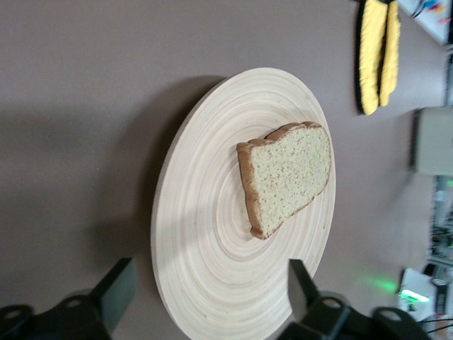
> If I drew a straight line from the plate at pixel (205,212) to the toast at pixel (286,177), how long would it be?
(1) 11.7 centimeters
(2) 43.3 centimeters
(3) 22.5 centimeters
(1)
> please estimate depth for the toast at pixel (286,177)
(1) 33.2 centimeters
(2) 55.4 centimeters
(3) 19.9 centimeters
(4) 11.9 centimeters
(1)
> is the plate at pixel (205,212) more distant from the lens than the surface at (180,155)
(1) No
(2) Yes
(2)
> From the camera's point of view, which is nearer: the surface at (215,257) or the surface at (427,75)?
(1) the surface at (427,75)
(2) the surface at (215,257)
(2)
> Checking: how far is the surface at (56,105) from my camera right now?
(1) 18.1 centimeters
(2) 60.4 centimeters
(3) 33.0 centimeters
(4) 9.9 centimeters
(1)
